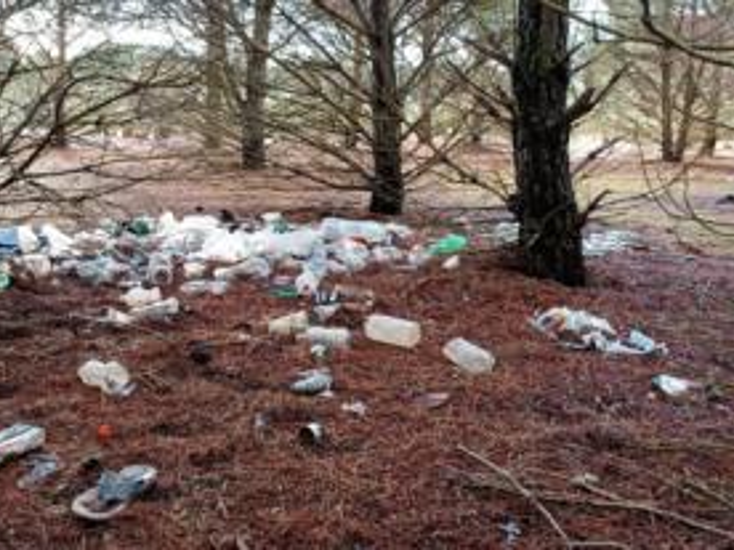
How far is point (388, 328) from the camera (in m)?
3.678
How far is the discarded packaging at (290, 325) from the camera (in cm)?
376.0
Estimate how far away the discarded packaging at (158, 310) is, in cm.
399.8
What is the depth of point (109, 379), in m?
3.204
